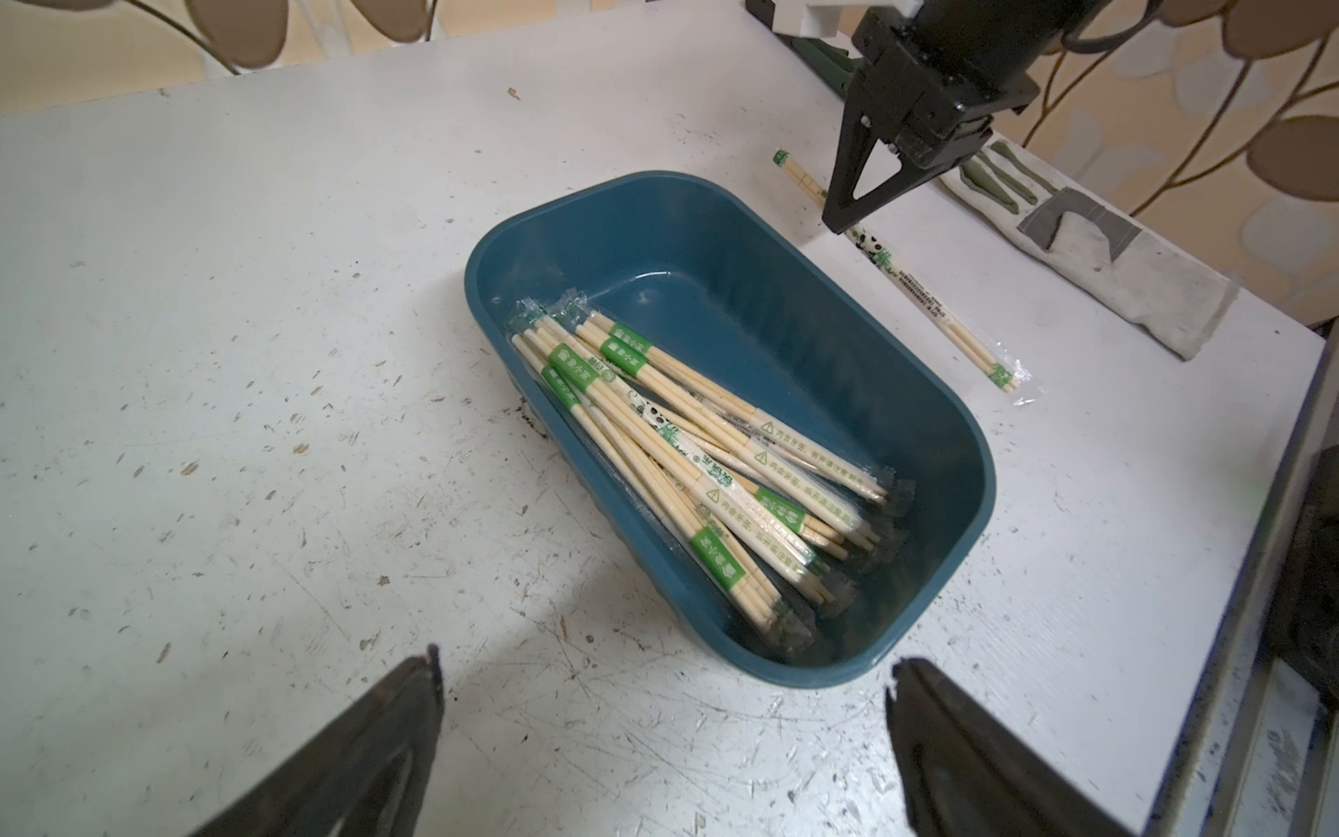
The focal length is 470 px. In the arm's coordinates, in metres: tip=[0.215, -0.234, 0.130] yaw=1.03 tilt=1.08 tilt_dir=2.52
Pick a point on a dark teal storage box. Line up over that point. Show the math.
Dark teal storage box: at (657, 242)
Where the gripper would land: (625, 720)
Gap right in the picture: about 0.008 m
Gap up in the picture: about 0.268 m
Picture right, in the arm's axes = (cos(yaw), sin(yaw)) = (cos(1.03), sin(1.03)) = (0.515, 0.857)
Picture up, in the arm's axes = (-sin(yaw), cos(yaw)) = (-0.857, 0.515)
Move = gap right * picture right + gap up * picture up = 0.008 * (0.515, 0.857) + 0.268 * (-0.857, 0.515) = (-0.226, 0.145) m
Goal = tip + move = (0.215, -0.234) + (-0.226, 0.145) = (-0.011, -0.089) m
Distance to move = sqrt((-0.226)^2 + 0.145^2) = 0.269 m
Lined up before the move (within 0.02 m)? 0.269 >= 0.02, so no
